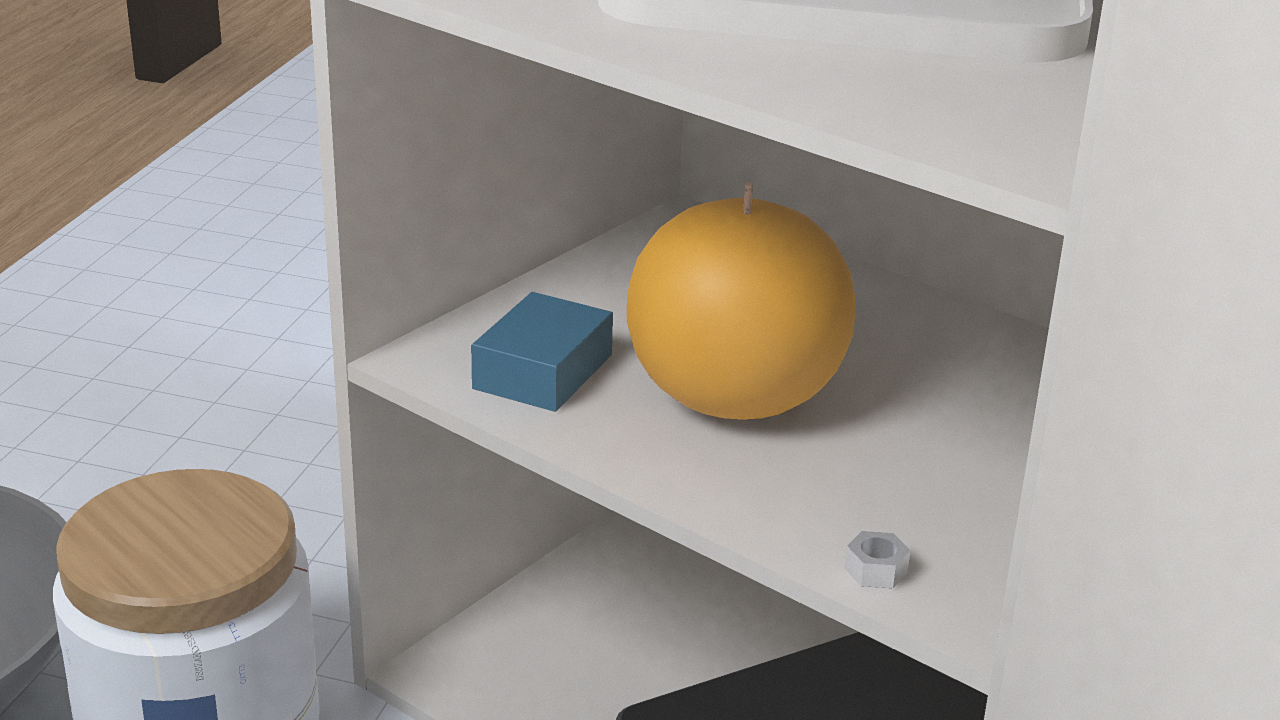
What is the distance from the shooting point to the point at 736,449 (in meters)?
0.58

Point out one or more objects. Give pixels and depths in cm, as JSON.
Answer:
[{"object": "block", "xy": [542, 351], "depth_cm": 59.7}]

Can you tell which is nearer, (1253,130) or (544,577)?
(1253,130)

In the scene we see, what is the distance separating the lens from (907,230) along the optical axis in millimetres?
683

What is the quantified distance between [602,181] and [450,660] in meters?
0.20

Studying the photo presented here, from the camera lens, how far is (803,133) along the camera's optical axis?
0.46 meters

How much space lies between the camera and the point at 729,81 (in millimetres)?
481

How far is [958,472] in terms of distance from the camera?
574mm

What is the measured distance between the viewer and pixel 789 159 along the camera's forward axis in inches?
27.79

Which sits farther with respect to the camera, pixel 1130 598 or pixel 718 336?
pixel 718 336

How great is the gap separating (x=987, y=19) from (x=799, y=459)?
0.15 m

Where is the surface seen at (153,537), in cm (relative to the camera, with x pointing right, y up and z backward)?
(-16.8, -6.1, -61.8)

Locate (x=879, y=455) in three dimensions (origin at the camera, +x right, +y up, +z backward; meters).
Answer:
(0.078, -0.031, -0.581)

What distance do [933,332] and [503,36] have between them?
21.9 cm

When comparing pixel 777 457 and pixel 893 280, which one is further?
pixel 893 280

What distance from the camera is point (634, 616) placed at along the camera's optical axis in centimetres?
72.8

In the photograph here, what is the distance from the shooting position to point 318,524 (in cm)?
78.8

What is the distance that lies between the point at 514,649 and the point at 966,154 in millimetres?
338
